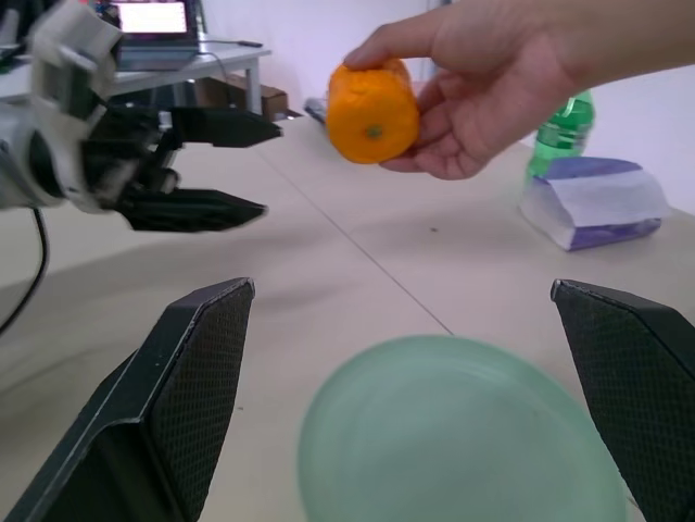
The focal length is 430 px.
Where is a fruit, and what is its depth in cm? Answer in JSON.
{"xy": [373, 111], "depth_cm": 25.8}
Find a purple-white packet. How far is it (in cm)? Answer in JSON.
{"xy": [593, 201], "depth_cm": 47.7}
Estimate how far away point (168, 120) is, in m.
0.299
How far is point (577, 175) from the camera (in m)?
0.494
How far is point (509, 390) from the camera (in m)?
0.321
